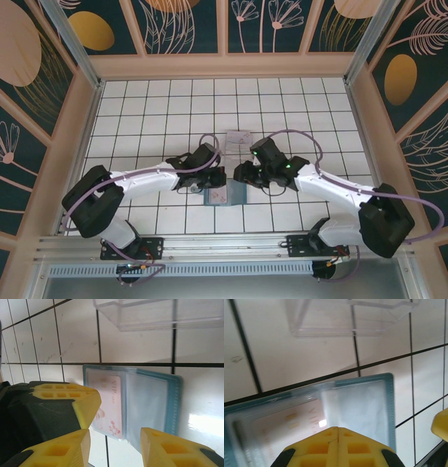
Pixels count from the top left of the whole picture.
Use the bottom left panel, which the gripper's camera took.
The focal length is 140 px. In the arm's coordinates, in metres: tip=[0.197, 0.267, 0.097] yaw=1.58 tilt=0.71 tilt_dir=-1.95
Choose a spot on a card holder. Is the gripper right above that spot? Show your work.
Card holder: pixel (154, 400)
Spot straight below the gripper: (159, 402)
Offset right in the picture: about -0.007 m
Offset up in the picture: about 0.001 m
Picture right, in the arm's axes = (cos(yaw), sin(yaw)) = (cos(1.58), sin(1.58)) = (-0.009, 1.000)
Picture up, in the arm's axes = (-sin(yaw), cos(yaw)) = (-1.000, -0.009)
Move = offset right * picture right + offset up * picture up = -0.007 * (-0.009, 1.000) + 0.001 * (-1.000, -0.009) = (-0.001, -0.007) m
Goal = tip + move = (0.197, 0.267) + (-0.001, -0.007) = (0.196, 0.260) m
Length of the move = sqrt((-0.001)^2 + (-0.007)^2) = 0.007 m
Lined up (within 0.02 m)? 0.007 < 0.02, so yes
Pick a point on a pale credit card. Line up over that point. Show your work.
Pale credit card: pixel (108, 404)
Spot straight below the gripper: (159, 402)
Offset right in the picture: about -0.068 m
Offset up in the picture: about -0.013 m
Picture right, in the arm's axes = (cos(yaw), sin(yaw)) = (cos(1.58), sin(1.58)) = (-0.009, 1.000)
Picture up, in the arm's axes = (-sin(yaw), cos(yaw)) = (-1.000, -0.009)
Move = offset right * picture right + offset up * picture up = -0.068 * (-0.009, 1.000) + (-0.013) * (-1.000, -0.009) = (0.014, -0.068) m
Goal = tip + move = (0.197, 0.267) + (0.014, -0.068) = (0.211, 0.199) m
Length of the move = sqrt(0.014^2 + (-0.068)^2) = 0.069 m
Lined up before the move (within 0.02 m)? 0.069 >= 0.02, so no
